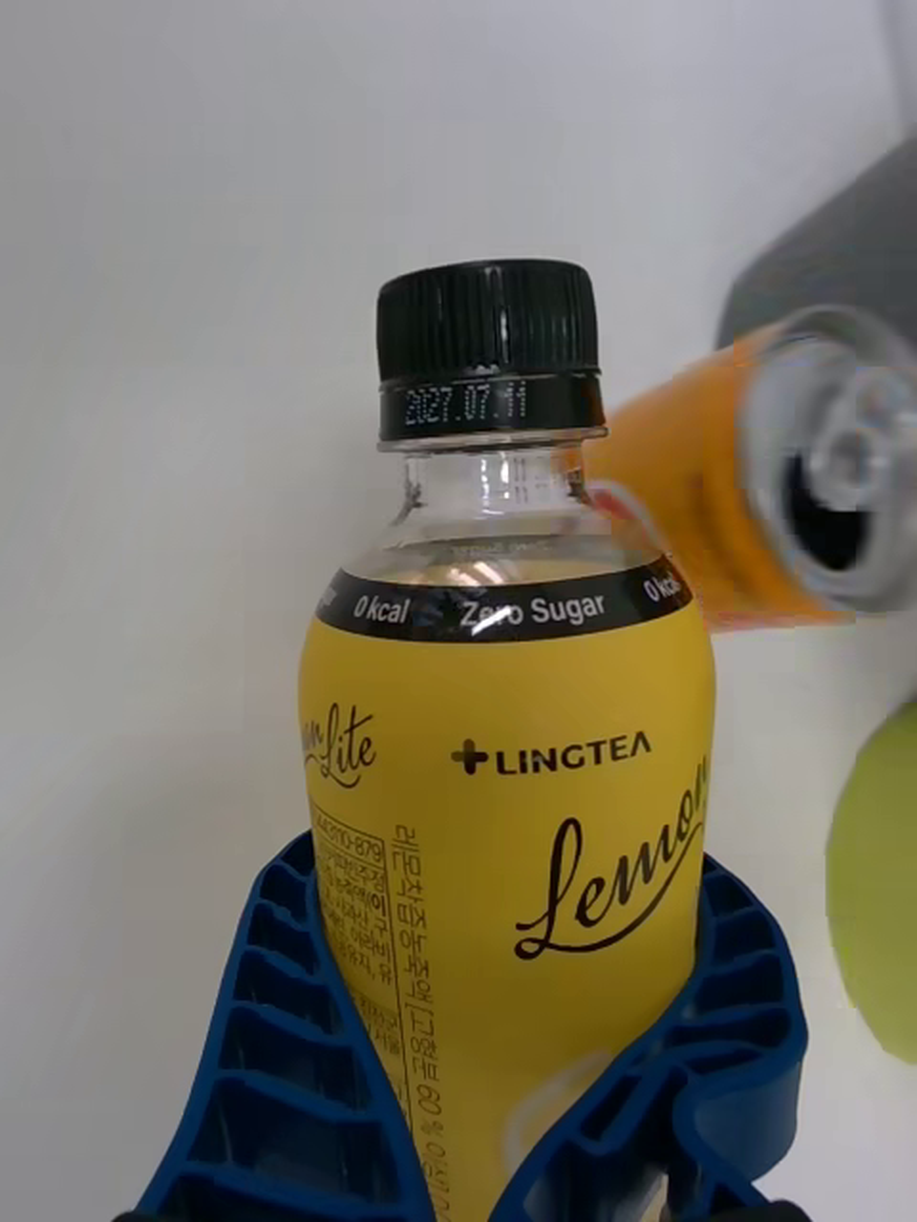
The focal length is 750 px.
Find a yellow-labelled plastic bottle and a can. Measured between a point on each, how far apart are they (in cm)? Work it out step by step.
Yellow-labelled plastic bottle: pixel (505, 842), depth ≈ 12.8 cm
Can: pixel (736, 506), depth ≈ 11.6 cm
Offset across the image ≈ 6.6 cm
Depth offset = 12.8 − 11.6 = 1.2 cm
Total distance = √(offset across the image² + depth offset²) = √(6.6² + 1.2²) = 6.7 cm
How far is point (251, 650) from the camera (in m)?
0.208
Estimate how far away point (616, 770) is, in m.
0.127
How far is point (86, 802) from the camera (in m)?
0.187
